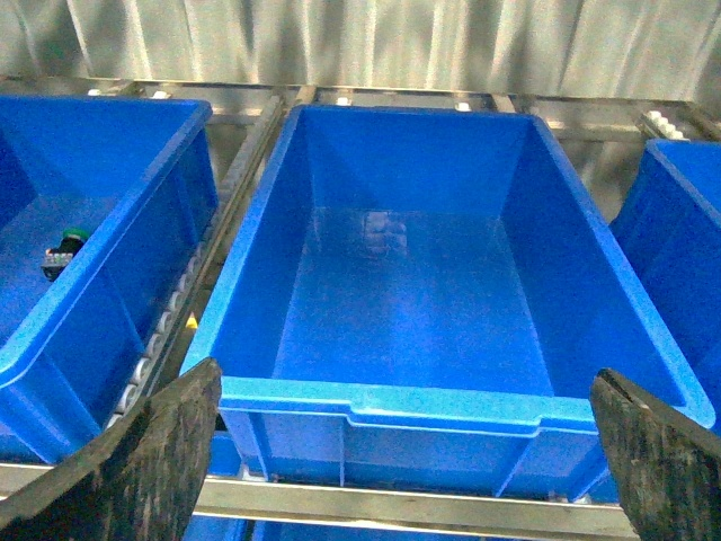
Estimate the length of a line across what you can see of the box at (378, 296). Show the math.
Actual size: about 35.8 cm
Opposite edges: (216, 286), (657, 315)
Size in the image = sqrt((657 - 216)^2 + (315 - 286)^2) = 442 px
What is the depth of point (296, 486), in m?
0.41
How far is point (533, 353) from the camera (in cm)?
54.1
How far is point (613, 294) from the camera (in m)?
0.39
